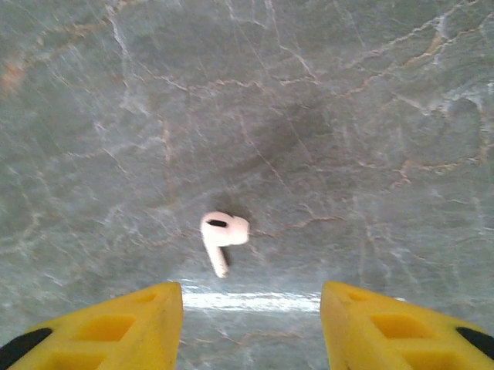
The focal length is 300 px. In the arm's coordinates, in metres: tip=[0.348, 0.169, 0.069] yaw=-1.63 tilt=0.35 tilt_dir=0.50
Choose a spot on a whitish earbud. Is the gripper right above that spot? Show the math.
Whitish earbud: at (222, 233)
Where the gripper would land: (271, 239)
Error right in the image ≈ -0.020 m
Error up in the image ≈ 0.006 m
Image right, in the arm's axes = (cos(yaw), sin(yaw)) = (cos(-1.63), sin(-1.63)) = (-0.059, -0.998)
Image up, in the arm's axes = (-sin(yaw), cos(yaw)) = (0.998, -0.059)
Move = error right · image right + error up · image up = -0.020 · (-0.059, -0.998) + 0.006 · (0.998, -0.059) = (0.007, 0.020) m
New position = tip + move = (0.348, 0.169) + (0.007, 0.020) = (0.355, 0.189) m
Length of the move = √(0.007² + 0.020²) = 0.021 m
Lined up (within 0.02 m)? 0.021 ≥ 0.02, so no
